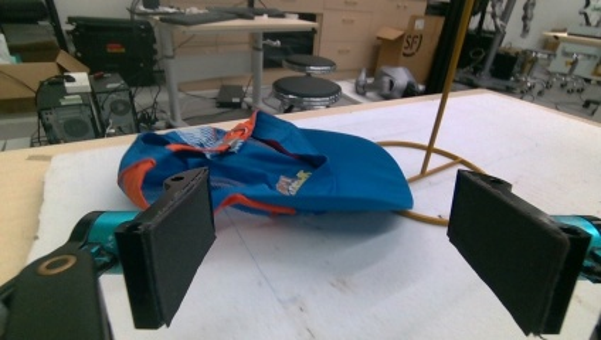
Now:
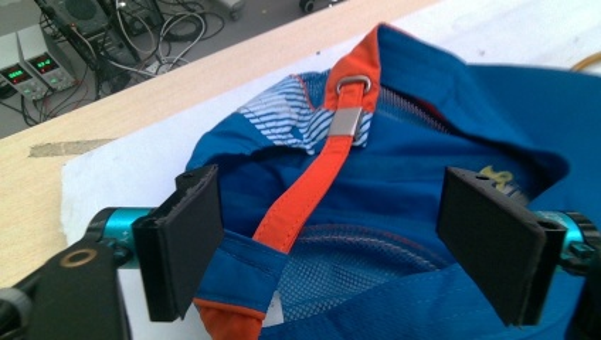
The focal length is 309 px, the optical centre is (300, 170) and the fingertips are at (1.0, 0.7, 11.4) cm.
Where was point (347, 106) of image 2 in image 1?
[232, 138]
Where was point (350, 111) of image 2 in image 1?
[233, 138]
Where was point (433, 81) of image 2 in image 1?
[279, 133]
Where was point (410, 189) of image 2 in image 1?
[254, 170]
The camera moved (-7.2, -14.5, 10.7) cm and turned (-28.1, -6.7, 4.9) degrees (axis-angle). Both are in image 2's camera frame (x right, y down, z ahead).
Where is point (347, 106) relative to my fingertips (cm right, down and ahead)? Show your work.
Same point in image 1: (232, 138)
Lens distortion: small
Without the rotation = (232, 138) rotated by (28.1, 6.7, -4.9) degrees = (250, -30)
Parallax in y = -30 - 106 = -136 px
Pixels from centre = -30 - 170 = -200 px
Depth = (focal length * move down - pixels from centre * move ahead) / parallax = (309 * (-14.5) - (-200) * 10.7) / (-136) = (-4480.5 - (-2140)) / (-136) = -2340.5 / (-136) = 17.2 cm
Right of the camera = (x - centre x) * depth / focal length = (347 - 300) * 17.2 / 309 = 2.6 cm
Down from the camera = (y - centre y) * depth / focal length = (106 - 170) * 17.2 / 309 = -3.6 cm
Offset = (right, down, depth) - fingertips = (2.6, -3.6, 17.2) - (1.0, 0.7, 11.4) = (1.6, -4.3, 5.8) cm
Between the fingers? no
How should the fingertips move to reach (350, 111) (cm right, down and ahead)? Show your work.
Same point in image 1: (233, 138)
Lens distortion: small
Without the rotation = (233, 138) rotated by (28.1, 6.7, -4.9) degrees = (251, -30)
Parallax in y = -30 - 111 = -141 px
Pixels from centre = -30 - 170 = -200 px
Depth = (focal length * move down - pixels from centre * move ahead) / parallax = (309 * (-14.5) - (-200) * 10.7) / (-141) = (-4480.5 - (-2140)) / (-141) = -2340.5 / (-141) = 16.6 cm
Right of the camera = (x - centre x) * depth / focal length = (350 - 300) * 16.6 / 309 = 2.7 cm
Down from the camera = (y - centre y) * depth / focal length = (111 - 170) * 16.6 / 309 = -3.2 cm
Offset = (right, down, depth) - fingertips = (2.7, -3.2, 16.6) - (1.0, 0.7, 11.4) = (1.7, -3.9, 5.2) cm
Between the fingers? no
